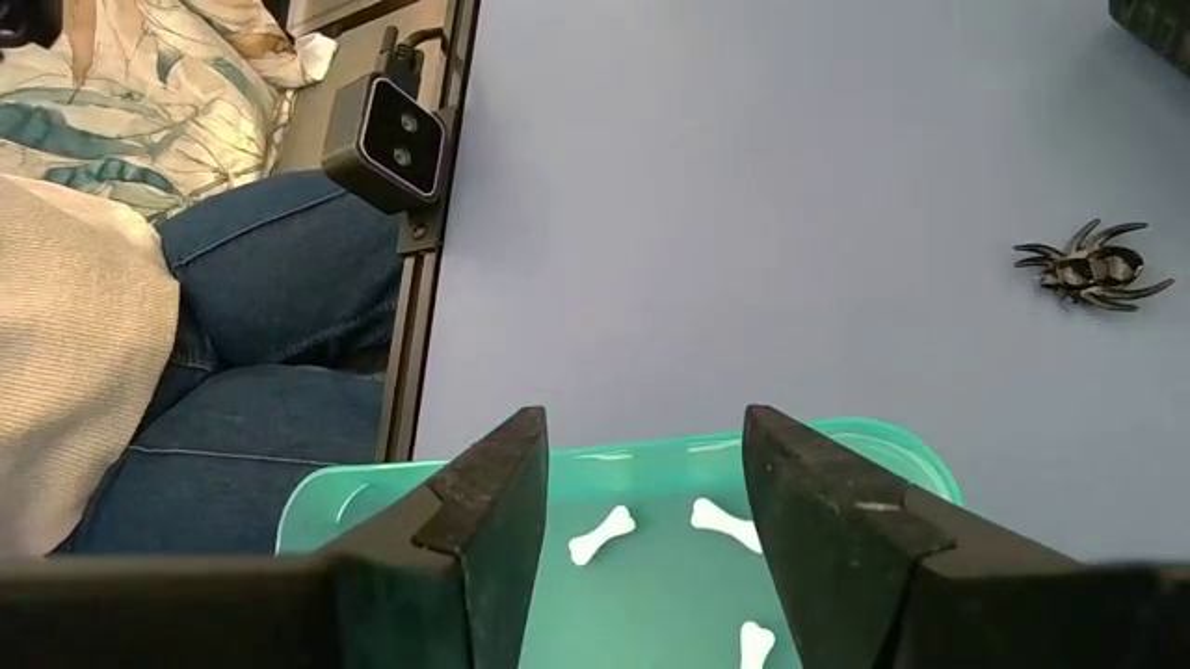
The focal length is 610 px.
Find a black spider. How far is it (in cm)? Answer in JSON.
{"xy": [1088, 272], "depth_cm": 16.8}
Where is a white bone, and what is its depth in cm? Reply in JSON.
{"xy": [618, 523], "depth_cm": 21.0}
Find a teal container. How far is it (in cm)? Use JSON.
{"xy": [642, 610], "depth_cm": 19.8}
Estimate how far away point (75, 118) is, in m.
1.75
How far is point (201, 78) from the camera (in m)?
1.89
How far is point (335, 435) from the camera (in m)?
0.40
